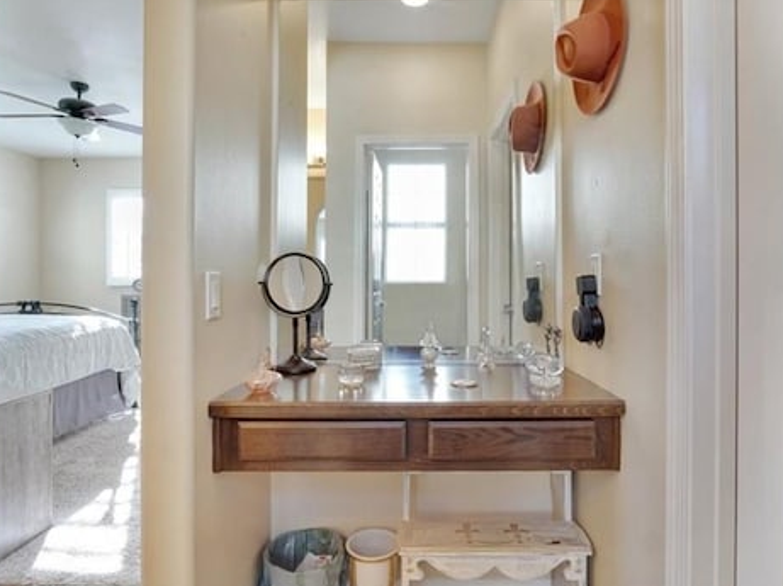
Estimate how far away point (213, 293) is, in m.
1.414
